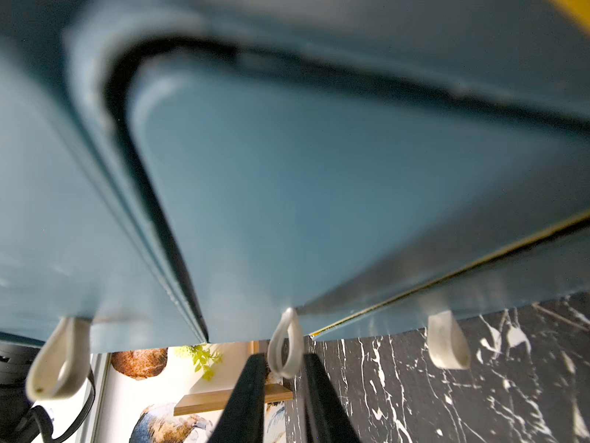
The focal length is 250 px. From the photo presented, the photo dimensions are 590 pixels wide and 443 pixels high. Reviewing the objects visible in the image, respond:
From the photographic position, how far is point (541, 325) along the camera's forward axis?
0.387 ft

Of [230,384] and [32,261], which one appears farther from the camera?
[230,384]

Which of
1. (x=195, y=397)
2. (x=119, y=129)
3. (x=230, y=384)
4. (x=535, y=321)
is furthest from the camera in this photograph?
(x=230, y=384)

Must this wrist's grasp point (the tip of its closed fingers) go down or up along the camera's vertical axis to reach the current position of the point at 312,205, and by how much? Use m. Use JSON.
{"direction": "up", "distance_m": 0.054}

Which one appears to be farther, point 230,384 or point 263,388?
point 230,384

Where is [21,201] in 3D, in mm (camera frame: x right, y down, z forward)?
(-46, -3, 39)

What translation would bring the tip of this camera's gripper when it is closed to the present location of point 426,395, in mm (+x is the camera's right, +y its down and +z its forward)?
(96, 62, 82)

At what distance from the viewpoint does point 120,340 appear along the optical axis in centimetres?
11.9

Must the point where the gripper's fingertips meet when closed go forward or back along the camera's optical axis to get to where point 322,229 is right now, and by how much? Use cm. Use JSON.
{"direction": "back", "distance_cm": 4.6}

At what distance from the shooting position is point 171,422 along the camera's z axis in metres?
0.54

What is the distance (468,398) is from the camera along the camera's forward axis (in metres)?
0.15

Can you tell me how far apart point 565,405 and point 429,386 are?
0.256 ft

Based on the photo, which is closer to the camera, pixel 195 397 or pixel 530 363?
pixel 530 363

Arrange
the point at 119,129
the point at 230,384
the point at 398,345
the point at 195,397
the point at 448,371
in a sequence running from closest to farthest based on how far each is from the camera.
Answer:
1. the point at 119,129
2. the point at 448,371
3. the point at 398,345
4. the point at 195,397
5. the point at 230,384

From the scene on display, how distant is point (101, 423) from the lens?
0.51 m

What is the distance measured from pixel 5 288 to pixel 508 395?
0.21m

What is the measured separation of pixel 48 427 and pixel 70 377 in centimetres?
21.0

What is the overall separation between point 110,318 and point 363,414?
0.841 ft

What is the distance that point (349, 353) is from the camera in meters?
0.28

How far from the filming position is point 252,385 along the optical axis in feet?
0.23

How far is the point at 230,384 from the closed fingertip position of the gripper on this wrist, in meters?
0.61

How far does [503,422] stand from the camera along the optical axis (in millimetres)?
131

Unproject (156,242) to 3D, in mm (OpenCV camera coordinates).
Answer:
(-28, 4, 49)

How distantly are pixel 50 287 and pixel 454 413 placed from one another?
8.28 inches

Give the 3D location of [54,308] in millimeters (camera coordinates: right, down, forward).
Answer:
(-79, 27, 77)

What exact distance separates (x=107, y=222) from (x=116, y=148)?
0.58 inches

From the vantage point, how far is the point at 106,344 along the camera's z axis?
0.12 meters
